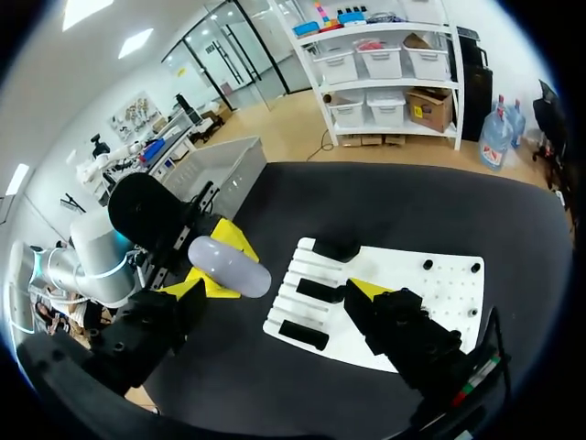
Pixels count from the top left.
The front-to-back separation from pixel (384,212) back to pixel (362,84) is 79 cm.
The front-to-back separation from pixel (284,267) back to pixel (353,157) is 120 cm.
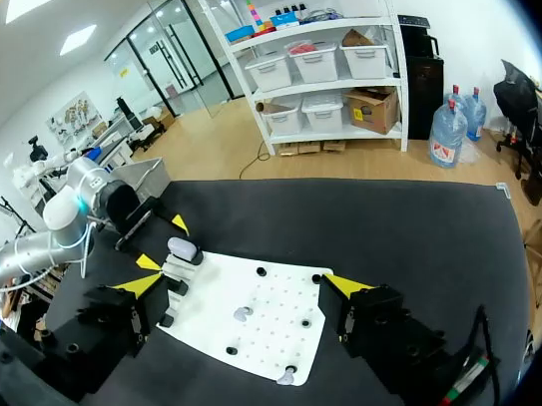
The front-to-back separation from pixel (271,127) back to pixel (218,55) is 119 cm.
The front-to-back separation from pixel (169,154) back to pixel (115,127) is 46 cm.
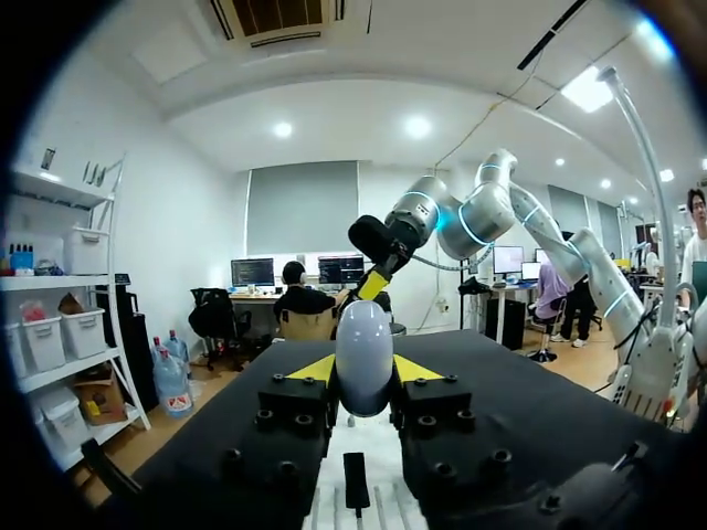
The front-to-back separation from pixel (335,83) back to pixel (510,283) is 87 cm.
